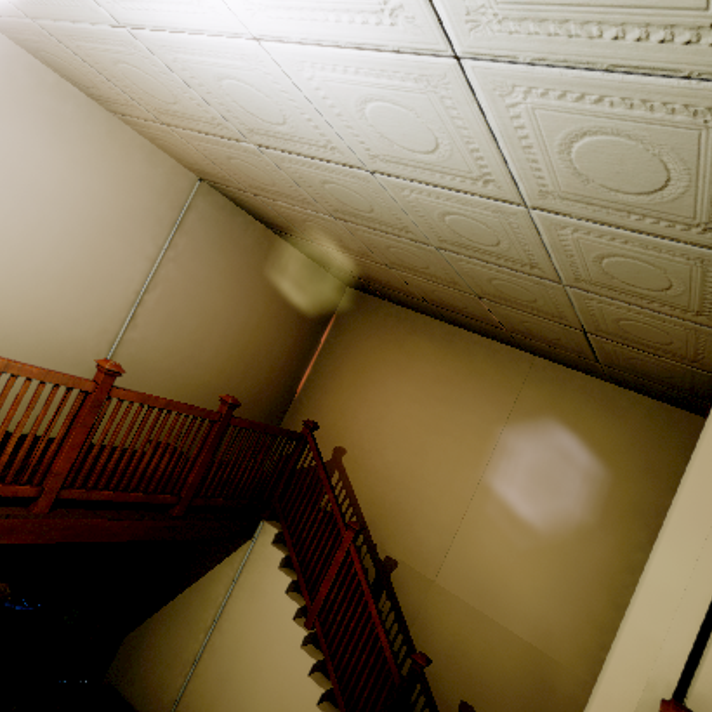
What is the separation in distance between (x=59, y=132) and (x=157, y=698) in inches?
209

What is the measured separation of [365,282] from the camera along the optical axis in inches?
270

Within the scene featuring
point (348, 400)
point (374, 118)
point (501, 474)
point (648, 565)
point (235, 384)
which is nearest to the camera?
point (648, 565)

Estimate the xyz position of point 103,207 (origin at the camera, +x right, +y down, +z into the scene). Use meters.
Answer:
(-2.13, -1.27, 5.03)

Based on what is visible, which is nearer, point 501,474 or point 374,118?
point 374,118

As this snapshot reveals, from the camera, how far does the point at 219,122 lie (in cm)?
368

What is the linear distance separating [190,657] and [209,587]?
0.67 m

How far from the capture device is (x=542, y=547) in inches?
223

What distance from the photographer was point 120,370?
394 centimetres

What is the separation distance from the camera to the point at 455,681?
5.76 metres

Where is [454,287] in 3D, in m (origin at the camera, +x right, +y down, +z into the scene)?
(0.90, -0.61, 4.94)

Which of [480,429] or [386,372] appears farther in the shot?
[386,372]

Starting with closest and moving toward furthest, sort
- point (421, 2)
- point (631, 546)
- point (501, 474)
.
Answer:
point (421, 2) → point (631, 546) → point (501, 474)

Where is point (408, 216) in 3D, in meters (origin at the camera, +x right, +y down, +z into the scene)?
(0.36, -0.92, 3.65)

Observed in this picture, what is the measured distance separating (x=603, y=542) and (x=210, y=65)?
5.28 metres

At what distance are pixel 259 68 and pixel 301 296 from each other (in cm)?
465

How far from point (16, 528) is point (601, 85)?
13.5 feet

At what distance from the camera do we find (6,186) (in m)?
4.46

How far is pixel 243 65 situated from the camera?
2.70 metres

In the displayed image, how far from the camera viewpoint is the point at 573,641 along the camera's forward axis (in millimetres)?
5282

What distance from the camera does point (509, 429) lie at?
618 centimetres

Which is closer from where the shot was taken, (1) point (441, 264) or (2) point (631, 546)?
(1) point (441, 264)

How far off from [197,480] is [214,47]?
3.38 meters
